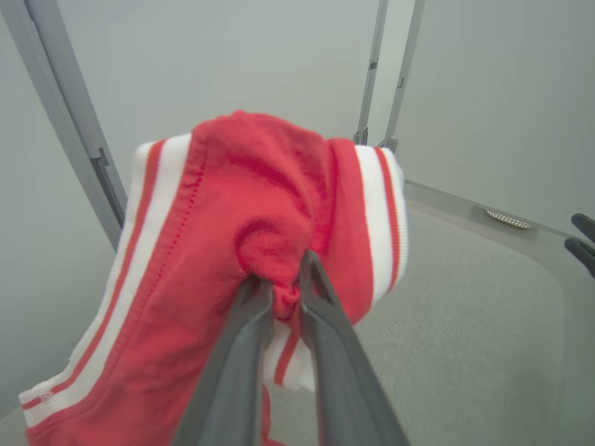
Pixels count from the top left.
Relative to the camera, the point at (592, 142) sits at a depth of 0.680 meters.
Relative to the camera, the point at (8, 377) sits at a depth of 0.528 meters.
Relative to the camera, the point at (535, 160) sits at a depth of 0.769 meters.
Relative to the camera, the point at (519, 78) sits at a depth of 0.715 meters.
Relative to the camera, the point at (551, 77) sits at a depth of 0.676 meters.
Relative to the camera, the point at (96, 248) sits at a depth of 0.603 meters.
